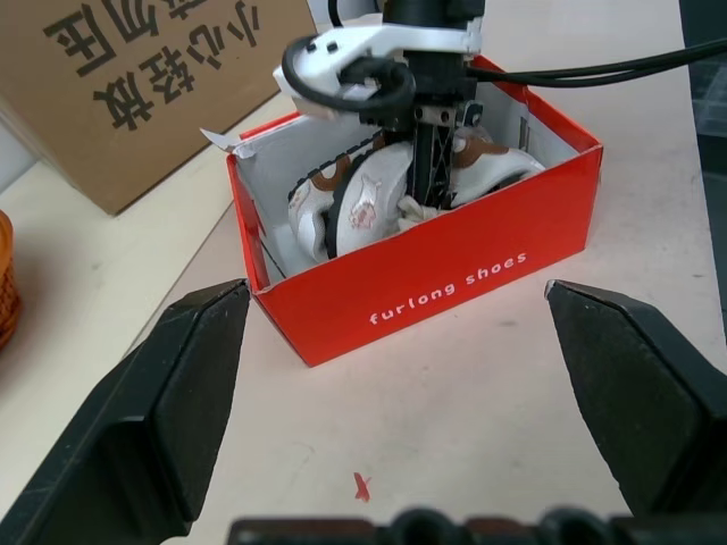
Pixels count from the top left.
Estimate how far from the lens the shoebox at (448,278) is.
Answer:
I'd say 25.5 centimeters.
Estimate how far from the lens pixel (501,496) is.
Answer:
I'd say 20.4 centimeters.
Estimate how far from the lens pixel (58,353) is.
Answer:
I'd say 35.2 centimeters.
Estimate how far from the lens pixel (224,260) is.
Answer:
I'd say 36.8 centimeters.
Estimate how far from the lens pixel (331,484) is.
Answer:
I'd say 22.9 centimeters.
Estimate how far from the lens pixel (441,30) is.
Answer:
I'd say 20.9 centimeters.
